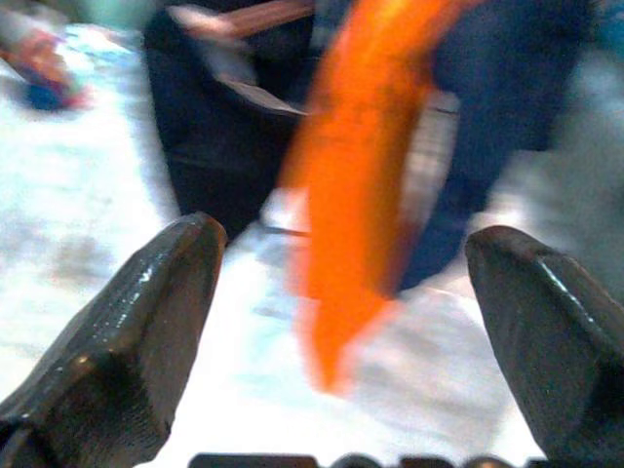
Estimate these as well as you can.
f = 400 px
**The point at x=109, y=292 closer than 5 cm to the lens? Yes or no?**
No.

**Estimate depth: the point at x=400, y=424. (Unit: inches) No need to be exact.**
29 in.

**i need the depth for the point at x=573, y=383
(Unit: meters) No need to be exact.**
0.06 m.

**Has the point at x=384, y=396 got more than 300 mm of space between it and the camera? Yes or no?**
Yes.

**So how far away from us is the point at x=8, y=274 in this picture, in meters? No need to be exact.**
1.04 m.

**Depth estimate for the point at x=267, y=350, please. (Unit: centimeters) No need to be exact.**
86 cm.

